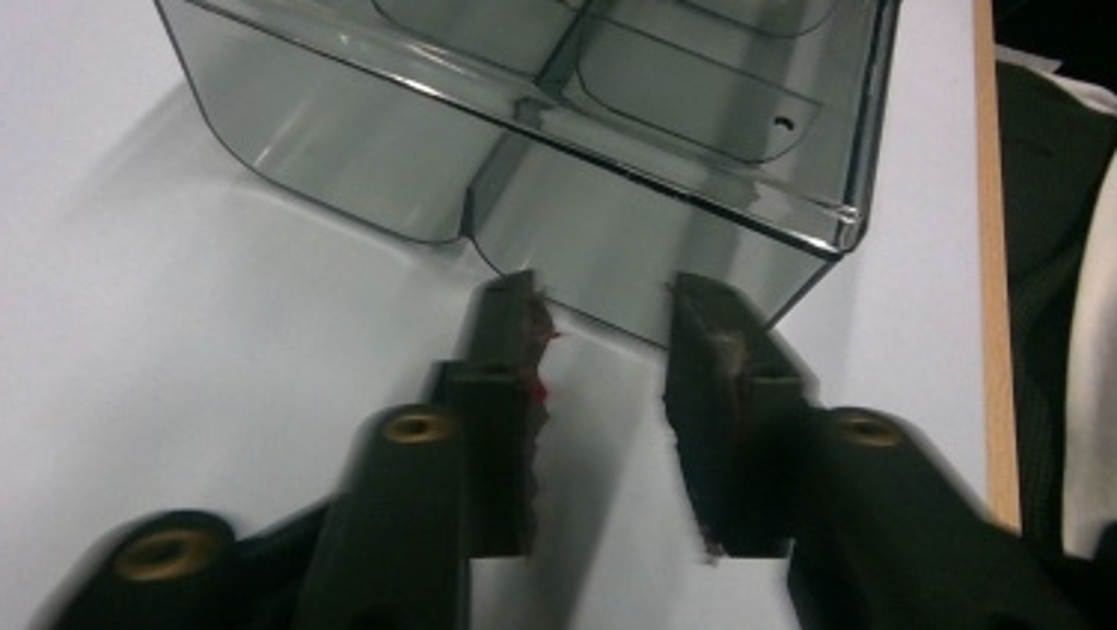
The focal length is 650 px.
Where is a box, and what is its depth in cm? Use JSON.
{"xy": [479, 144], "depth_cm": 10.7}
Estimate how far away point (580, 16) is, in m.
0.186
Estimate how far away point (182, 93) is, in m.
0.153
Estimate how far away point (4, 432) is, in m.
0.109
